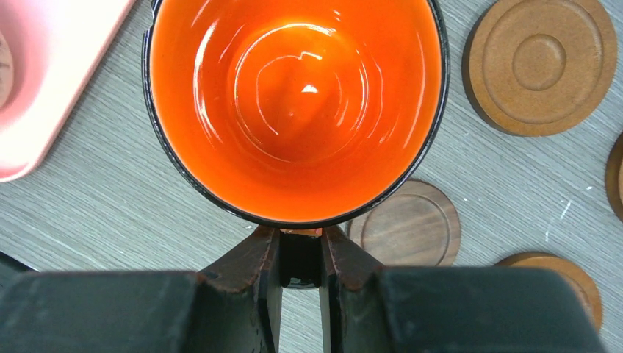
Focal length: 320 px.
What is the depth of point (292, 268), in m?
0.112
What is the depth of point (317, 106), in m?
0.144
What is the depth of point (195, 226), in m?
0.243
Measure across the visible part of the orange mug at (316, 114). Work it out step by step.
Real size ≈ 8.6 cm
Opposite edges: (150, 114), (441, 114)
Apparent size = 441 − 150 = 291 px
